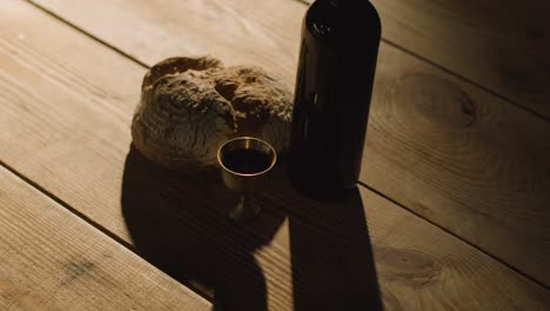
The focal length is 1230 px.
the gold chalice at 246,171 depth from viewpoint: 1277 millimeters.
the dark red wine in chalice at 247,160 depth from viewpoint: 1283 millimeters.
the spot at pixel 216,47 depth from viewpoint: 1550 millimeters.
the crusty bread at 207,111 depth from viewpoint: 1310 millimeters.
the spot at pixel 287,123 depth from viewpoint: 1353 millimeters.
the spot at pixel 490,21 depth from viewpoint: 1642 millimeters.
